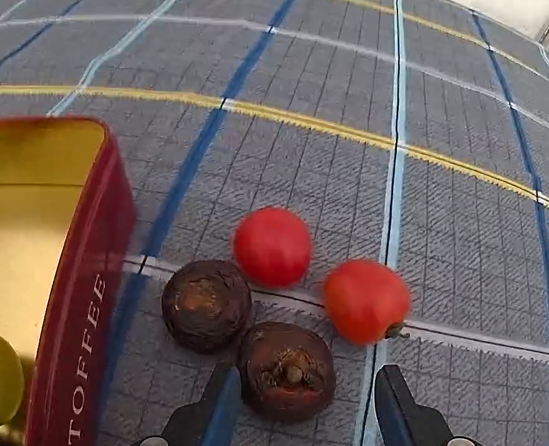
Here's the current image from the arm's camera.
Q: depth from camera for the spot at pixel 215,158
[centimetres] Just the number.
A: 19.6
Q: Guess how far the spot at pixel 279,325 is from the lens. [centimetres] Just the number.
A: 13.4
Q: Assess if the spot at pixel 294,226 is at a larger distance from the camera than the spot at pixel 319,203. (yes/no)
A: No.
